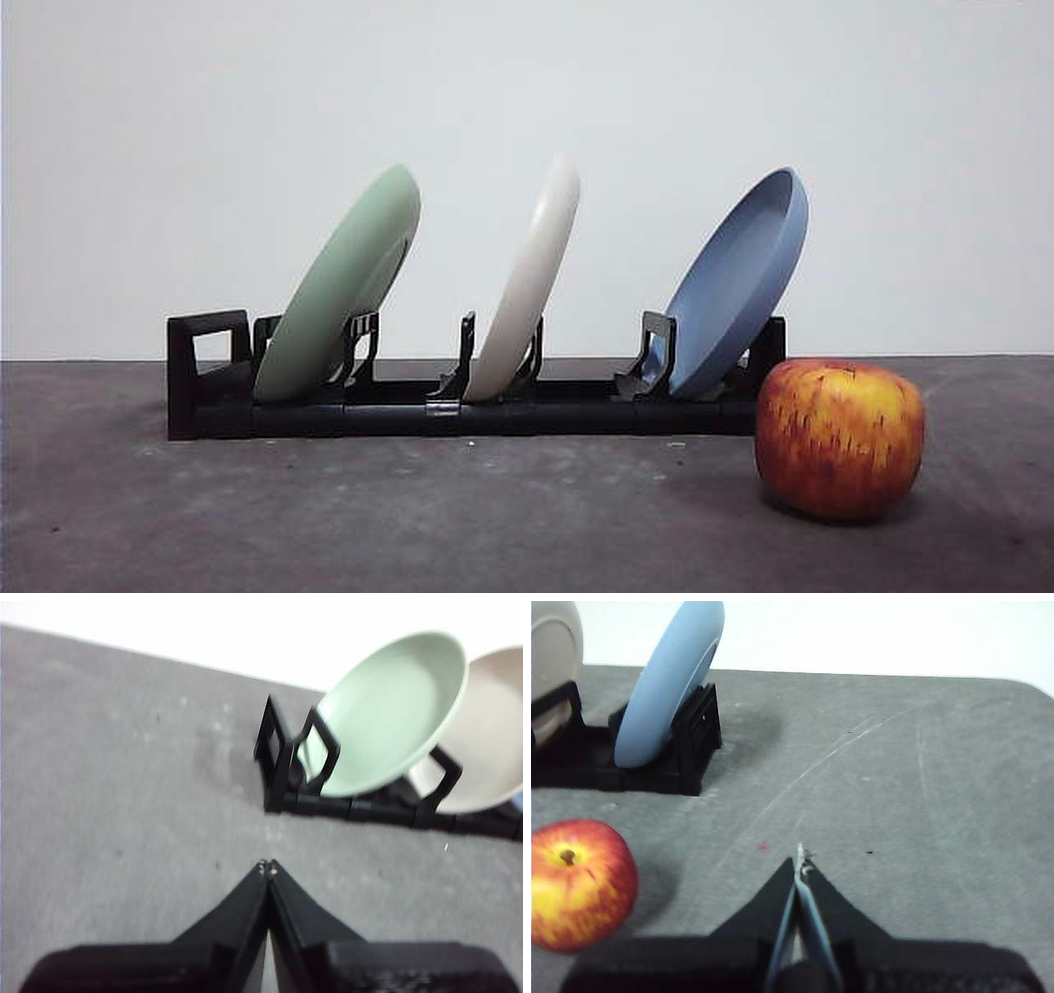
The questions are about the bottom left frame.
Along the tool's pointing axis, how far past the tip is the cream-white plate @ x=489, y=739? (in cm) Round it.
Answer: 29 cm
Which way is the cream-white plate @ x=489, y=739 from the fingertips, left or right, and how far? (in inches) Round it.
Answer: 10 in right
